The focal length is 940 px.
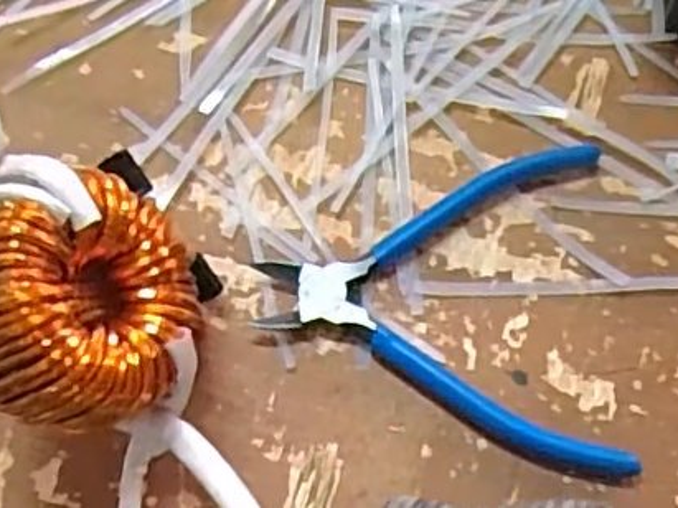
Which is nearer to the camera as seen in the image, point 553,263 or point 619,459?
point 619,459

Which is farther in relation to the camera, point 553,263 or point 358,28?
point 358,28

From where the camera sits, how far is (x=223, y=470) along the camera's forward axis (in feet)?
0.998

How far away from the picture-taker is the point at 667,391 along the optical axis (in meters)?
0.343

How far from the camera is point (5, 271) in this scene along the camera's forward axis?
27.8 centimetres

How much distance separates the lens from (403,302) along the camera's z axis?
36.3cm

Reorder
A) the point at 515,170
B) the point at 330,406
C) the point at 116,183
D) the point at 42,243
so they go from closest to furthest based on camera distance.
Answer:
the point at 42,243, the point at 116,183, the point at 330,406, the point at 515,170

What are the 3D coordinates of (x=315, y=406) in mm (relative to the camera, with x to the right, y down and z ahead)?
(-8, 56, 347)

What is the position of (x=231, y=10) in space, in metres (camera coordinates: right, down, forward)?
(-0.049, -0.111, 0.433)

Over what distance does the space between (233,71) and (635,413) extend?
221mm

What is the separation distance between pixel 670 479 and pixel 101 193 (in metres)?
0.218

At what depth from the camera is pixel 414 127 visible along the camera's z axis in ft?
1.303

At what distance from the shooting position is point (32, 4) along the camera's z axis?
0.446 meters

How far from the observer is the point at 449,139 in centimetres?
39.6

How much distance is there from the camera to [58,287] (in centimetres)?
28.4

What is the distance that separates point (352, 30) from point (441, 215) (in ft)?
0.331

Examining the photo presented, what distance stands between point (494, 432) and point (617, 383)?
53 millimetres

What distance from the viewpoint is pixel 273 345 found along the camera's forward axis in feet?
1.171

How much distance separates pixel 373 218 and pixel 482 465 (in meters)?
0.108

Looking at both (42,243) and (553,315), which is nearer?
(42,243)

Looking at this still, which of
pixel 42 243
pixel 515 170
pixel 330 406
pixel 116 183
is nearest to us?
pixel 42 243

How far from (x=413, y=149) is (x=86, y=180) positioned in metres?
0.144

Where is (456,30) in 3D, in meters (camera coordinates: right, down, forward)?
(0.052, -0.100, 0.419)
